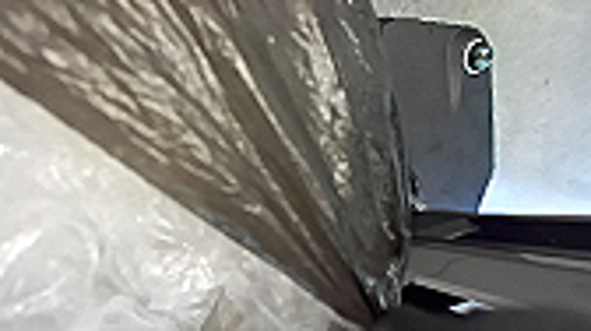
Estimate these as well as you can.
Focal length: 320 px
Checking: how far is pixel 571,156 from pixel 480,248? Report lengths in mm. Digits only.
1356
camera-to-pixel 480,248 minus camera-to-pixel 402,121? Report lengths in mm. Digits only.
-250
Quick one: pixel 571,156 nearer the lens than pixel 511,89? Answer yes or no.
no
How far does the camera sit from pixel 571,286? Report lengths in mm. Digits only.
192
